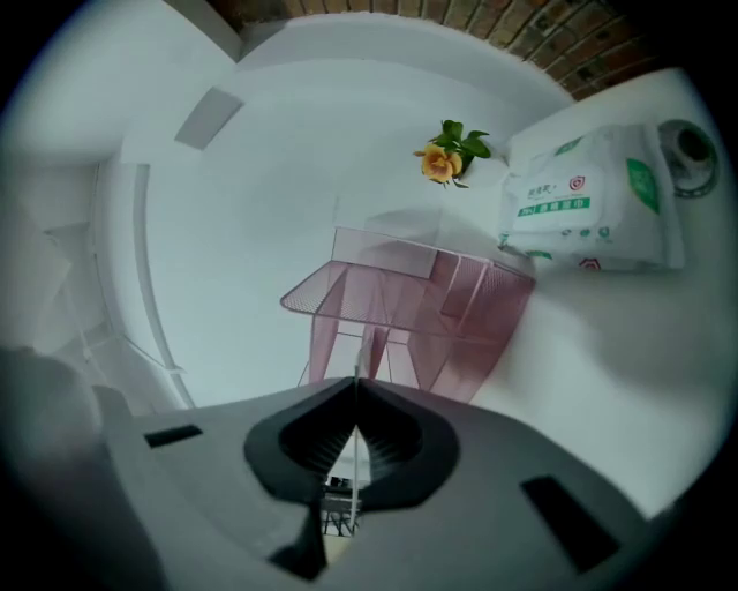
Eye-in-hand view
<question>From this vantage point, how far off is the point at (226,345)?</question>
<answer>~662 mm</answer>
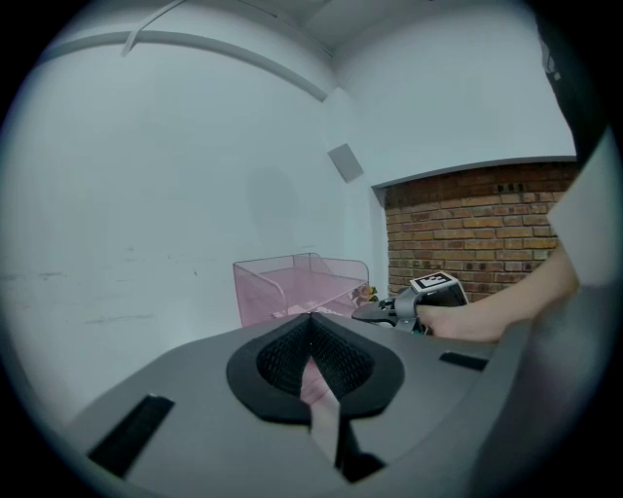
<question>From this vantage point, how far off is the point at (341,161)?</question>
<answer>~796 mm</answer>
